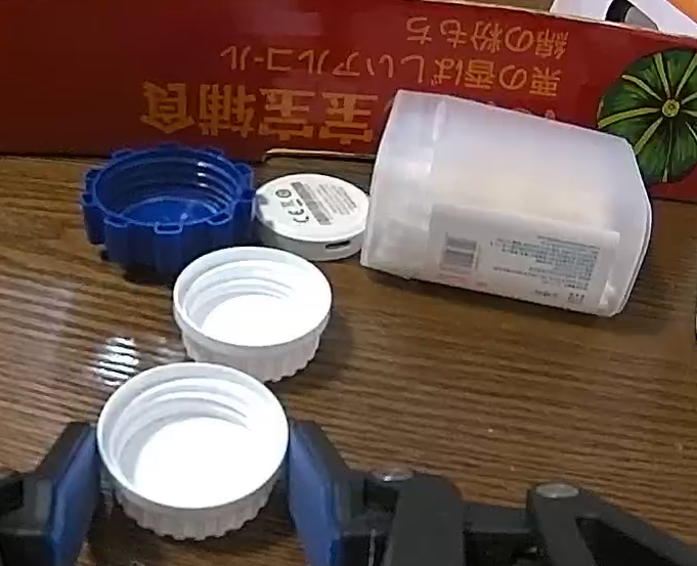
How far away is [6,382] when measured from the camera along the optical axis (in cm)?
18.4

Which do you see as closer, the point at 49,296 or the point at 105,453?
the point at 105,453

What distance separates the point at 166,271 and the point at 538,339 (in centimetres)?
11.2

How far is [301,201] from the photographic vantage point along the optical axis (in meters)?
0.249

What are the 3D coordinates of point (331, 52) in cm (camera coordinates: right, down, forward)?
(-0.4, -7.9, 25.7)

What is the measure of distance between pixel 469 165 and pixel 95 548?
0.143 metres

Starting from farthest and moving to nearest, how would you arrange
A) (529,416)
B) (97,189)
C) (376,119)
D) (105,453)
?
(376,119) > (97,189) > (529,416) > (105,453)

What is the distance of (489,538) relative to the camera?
0.308 feet

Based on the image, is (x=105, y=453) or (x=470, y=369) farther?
(x=470, y=369)

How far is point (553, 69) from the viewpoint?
26.2cm

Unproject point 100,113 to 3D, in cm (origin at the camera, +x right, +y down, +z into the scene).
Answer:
(-9.1, -6.4, 26.8)

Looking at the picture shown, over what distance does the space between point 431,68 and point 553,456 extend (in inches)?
5.60

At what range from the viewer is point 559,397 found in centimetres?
20.4

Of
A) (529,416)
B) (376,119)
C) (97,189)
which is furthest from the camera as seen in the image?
(376,119)

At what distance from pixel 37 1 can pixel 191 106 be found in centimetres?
6.8

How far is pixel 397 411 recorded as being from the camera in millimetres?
193

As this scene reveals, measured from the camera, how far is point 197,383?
0.154 m

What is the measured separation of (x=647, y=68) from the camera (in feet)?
0.861

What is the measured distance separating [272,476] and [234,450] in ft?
0.034

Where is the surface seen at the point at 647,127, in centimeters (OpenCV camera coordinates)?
(11.9, -5.9, 27.8)

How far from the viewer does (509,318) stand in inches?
8.97

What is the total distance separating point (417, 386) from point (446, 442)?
20 mm
